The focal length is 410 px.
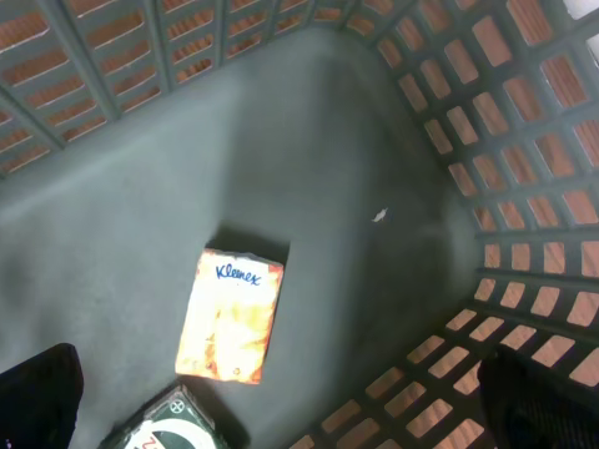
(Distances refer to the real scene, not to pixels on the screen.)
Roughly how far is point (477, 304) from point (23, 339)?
0.294 meters

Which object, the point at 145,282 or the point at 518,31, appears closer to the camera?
the point at 518,31

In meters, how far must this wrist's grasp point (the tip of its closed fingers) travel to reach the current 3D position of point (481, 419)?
0.161

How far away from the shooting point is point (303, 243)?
0.922ft

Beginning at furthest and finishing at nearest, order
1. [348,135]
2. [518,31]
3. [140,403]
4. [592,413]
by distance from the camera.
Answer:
1. [348,135]
2. [140,403]
3. [518,31]
4. [592,413]

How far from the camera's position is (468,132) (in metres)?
0.271

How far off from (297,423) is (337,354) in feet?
0.172

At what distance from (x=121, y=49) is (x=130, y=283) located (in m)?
0.138

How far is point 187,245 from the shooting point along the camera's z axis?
0.259m

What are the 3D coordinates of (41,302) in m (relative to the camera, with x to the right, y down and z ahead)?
(-0.155, 0.047, 0.234)

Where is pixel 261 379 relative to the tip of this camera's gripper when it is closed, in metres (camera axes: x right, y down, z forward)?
(-0.020, 0.070, 0.174)

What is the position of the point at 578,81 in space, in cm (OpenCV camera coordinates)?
(13.4, -6.9, 20.1)

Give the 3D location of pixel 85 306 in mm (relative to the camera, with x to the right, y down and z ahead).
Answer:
(-132, 50, 241)

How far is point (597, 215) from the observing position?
0.740ft

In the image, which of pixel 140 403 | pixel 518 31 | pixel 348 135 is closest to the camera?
pixel 518 31

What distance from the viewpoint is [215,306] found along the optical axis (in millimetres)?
233

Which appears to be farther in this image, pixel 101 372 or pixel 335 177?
pixel 335 177

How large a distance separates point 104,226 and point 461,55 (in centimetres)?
24.0

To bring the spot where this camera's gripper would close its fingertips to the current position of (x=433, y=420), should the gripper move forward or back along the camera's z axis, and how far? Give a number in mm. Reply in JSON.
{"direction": "forward", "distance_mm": 129}

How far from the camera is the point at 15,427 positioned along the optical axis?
7.5 centimetres

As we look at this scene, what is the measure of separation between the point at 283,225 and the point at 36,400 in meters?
0.206

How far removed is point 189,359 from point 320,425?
97 mm

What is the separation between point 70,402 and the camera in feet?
0.300

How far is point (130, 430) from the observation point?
23.3 centimetres

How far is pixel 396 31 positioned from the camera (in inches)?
10.60

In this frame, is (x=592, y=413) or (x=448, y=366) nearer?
(x=592, y=413)

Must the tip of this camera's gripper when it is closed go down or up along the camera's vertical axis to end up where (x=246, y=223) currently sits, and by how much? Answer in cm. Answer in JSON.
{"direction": "up", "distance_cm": 3.4}
